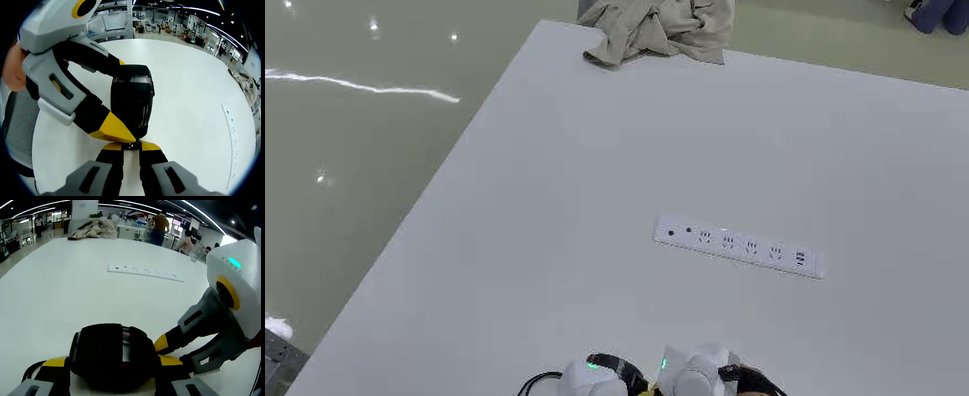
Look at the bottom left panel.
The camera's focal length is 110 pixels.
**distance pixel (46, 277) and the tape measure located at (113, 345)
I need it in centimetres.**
Roughly 30.5 cm.

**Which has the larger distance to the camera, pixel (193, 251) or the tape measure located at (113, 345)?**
Pixel (193, 251).

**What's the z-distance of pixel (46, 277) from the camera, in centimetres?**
Roughly 25.0 cm.

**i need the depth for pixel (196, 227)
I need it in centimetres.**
Roughly 325.7 cm.

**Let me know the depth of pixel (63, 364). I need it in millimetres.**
Roughly 69 mm.

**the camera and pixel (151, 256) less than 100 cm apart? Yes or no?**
Yes.

